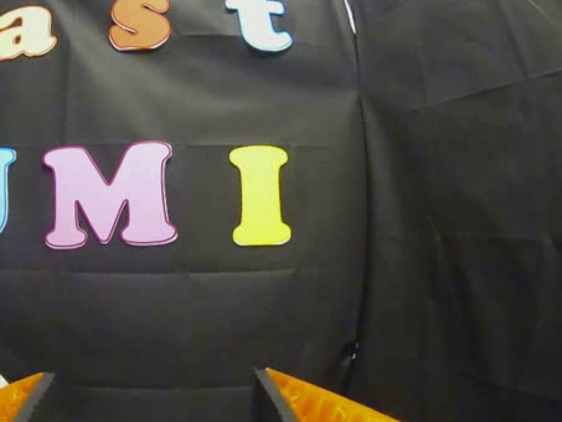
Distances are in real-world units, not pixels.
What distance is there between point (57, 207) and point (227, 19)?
0.839 meters

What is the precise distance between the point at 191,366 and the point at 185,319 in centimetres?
15.6

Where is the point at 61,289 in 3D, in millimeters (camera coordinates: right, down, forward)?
(-557, 242, 923)

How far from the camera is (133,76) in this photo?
3.446ft

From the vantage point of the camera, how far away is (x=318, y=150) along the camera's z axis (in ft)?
3.871

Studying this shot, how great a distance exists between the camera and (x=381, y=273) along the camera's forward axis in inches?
45.46

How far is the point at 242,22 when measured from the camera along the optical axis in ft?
3.790

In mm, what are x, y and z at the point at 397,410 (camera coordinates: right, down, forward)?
(383, 641, 1021)

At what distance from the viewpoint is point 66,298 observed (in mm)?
924

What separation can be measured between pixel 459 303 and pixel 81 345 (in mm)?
984

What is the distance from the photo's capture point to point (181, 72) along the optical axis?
1094mm

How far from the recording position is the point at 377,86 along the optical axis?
119.2cm

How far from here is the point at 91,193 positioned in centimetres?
98.0

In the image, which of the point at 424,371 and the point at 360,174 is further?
the point at 360,174

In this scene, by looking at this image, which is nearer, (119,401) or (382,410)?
(119,401)

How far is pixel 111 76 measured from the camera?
3.379 ft

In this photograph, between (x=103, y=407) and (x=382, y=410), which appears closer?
(x=103, y=407)

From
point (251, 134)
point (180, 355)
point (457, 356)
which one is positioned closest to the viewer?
point (457, 356)

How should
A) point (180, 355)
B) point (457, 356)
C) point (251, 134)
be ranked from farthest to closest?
1. point (251, 134)
2. point (180, 355)
3. point (457, 356)

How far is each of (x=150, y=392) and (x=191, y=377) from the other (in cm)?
12.3

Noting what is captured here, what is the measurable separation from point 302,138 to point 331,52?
1.187 ft

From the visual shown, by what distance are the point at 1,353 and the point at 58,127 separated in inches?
29.64

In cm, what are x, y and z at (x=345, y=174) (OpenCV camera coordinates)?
(19.5, -12.1, 119.4)
